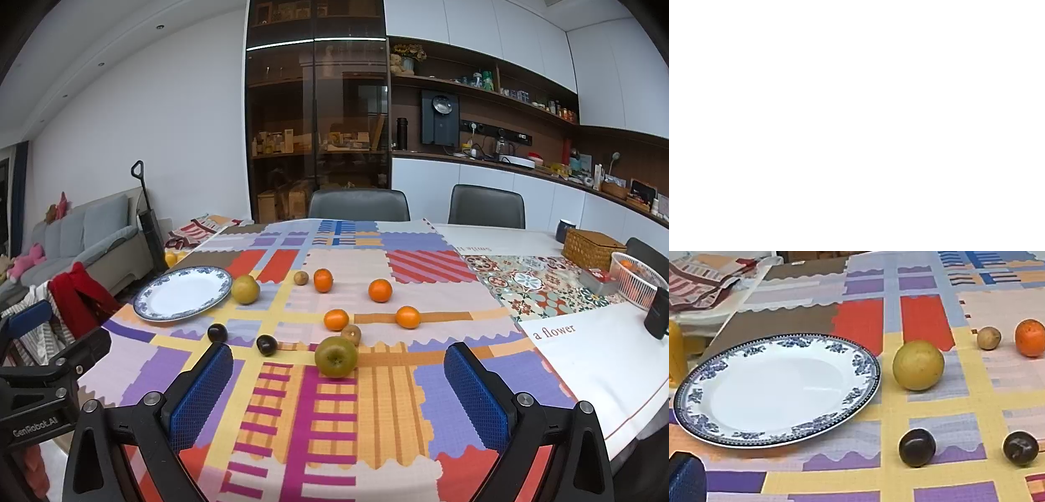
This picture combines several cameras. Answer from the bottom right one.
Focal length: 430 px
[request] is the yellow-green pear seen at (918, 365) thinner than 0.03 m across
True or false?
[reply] false
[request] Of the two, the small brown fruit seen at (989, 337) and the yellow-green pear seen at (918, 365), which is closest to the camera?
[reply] the yellow-green pear
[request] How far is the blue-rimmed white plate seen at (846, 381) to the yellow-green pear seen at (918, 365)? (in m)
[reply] 0.079 m
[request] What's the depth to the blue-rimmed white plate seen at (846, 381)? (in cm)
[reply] 43.1 cm
